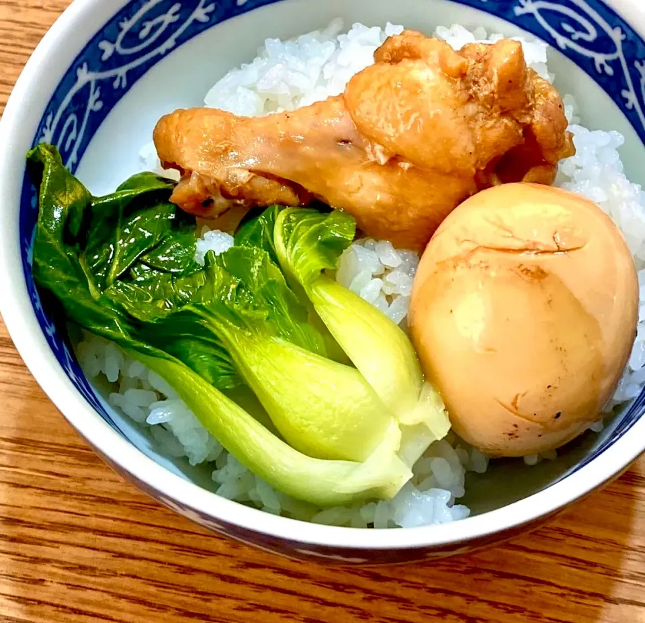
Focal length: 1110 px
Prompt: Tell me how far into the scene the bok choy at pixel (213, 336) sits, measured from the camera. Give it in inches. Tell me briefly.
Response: Approximately 8.8 in.

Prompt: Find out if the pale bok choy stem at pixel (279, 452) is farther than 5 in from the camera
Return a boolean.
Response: True

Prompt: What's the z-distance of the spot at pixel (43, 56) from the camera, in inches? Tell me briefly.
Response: 9.1 in from the camera.

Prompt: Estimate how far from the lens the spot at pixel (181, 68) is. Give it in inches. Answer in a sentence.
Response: It's roughly 10.6 in from the lens.

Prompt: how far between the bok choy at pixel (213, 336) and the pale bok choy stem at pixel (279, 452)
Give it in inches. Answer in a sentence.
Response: It comes to 1.1 in.

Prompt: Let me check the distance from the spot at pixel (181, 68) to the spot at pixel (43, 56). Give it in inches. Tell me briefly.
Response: Looks like 1.8 in.

